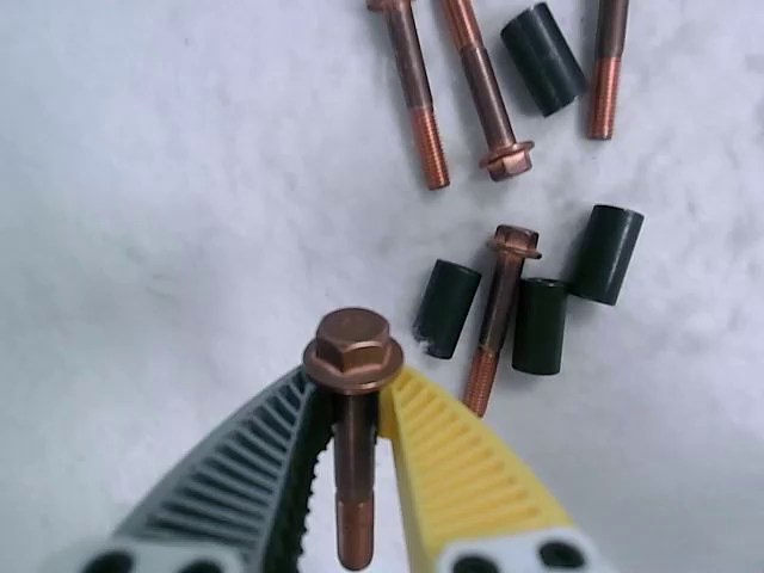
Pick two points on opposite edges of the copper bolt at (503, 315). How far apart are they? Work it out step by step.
Physical size ≈ 6.3 cm
Edge pixels: (492, 385), (518, 227)
Size in pixels = √((518 - 492)² + (385 - 227)²) = 160 px
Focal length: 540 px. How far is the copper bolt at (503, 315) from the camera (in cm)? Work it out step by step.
Depth = focal length × physical size / size in pixels = 540 × 6.3 / 160 = 21.3 cm
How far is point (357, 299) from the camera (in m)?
0.215
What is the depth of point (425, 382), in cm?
11.6
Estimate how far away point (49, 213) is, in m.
0.215
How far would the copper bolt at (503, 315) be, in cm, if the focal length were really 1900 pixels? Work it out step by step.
Depth = focal length × physical size / size in pixels = 1900 × 6.3 / 160 = 74.8 cm
